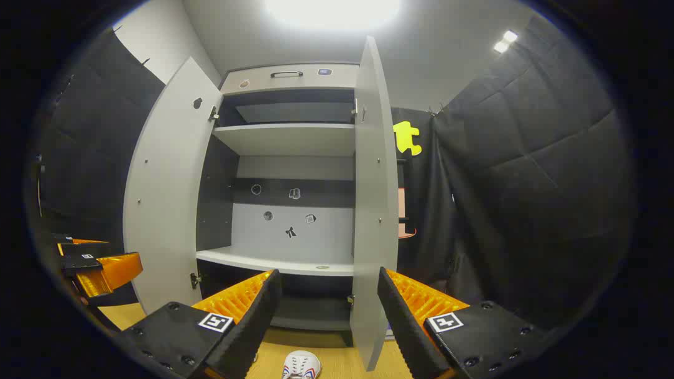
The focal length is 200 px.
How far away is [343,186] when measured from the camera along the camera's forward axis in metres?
0.782

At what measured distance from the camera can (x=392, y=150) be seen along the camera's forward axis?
0.243m

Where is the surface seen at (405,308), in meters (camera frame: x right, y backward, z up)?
(0.039, -0.087, -0.075)

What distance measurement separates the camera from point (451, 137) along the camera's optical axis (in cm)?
108.3

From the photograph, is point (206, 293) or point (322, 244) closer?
point (206, 293)

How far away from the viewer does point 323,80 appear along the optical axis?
589mm

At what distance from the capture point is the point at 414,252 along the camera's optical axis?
41.32 inches

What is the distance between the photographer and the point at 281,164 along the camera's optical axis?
782 millimetres

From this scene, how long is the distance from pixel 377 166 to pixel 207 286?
2.078 feet

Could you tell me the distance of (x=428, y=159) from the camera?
48.37 inches

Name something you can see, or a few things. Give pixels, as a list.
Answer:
- floor (342, 376)

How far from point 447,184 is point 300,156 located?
90.8cm

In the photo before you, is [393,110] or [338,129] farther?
[393,110]

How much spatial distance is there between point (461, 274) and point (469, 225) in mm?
315

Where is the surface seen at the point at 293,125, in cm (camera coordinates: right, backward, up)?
(-13.1, -55.9, 22.0)

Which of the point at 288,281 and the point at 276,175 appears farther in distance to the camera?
the point at 276,175

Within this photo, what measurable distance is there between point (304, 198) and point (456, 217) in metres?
0.901

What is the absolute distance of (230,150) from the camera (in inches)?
27.00
